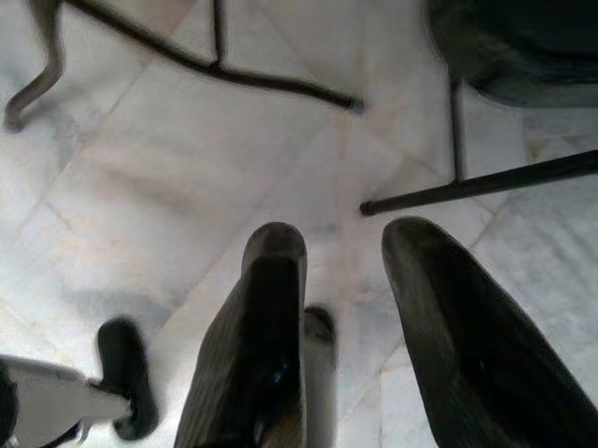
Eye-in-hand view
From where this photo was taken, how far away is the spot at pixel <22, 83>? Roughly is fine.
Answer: 27 inches.
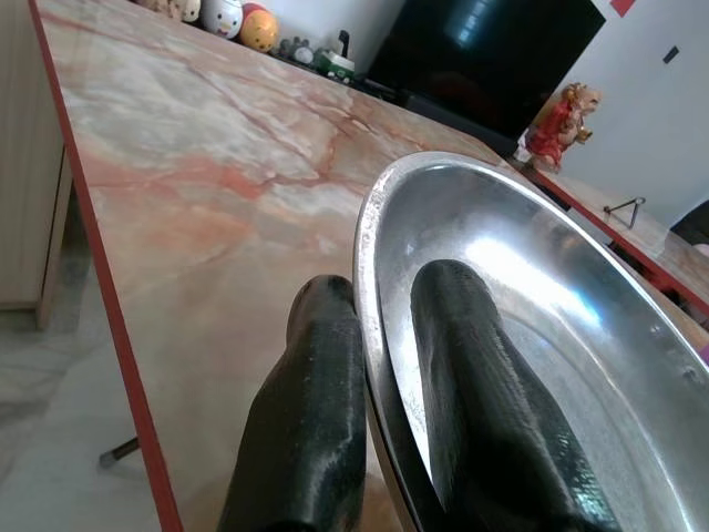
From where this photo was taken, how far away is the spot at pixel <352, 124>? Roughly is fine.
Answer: 24 inches.
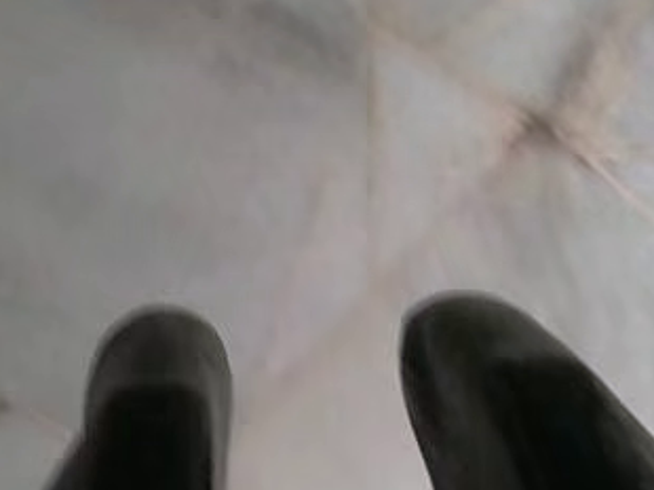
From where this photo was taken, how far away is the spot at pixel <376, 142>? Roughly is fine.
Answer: 26 inches.
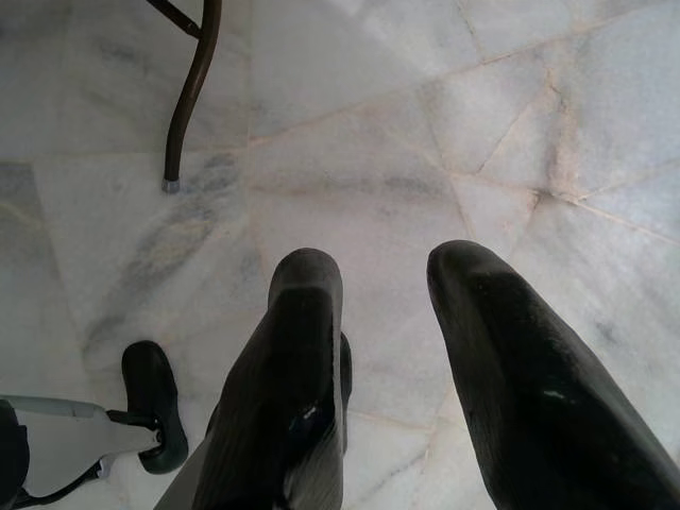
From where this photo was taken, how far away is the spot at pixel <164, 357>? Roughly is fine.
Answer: 25 inches.
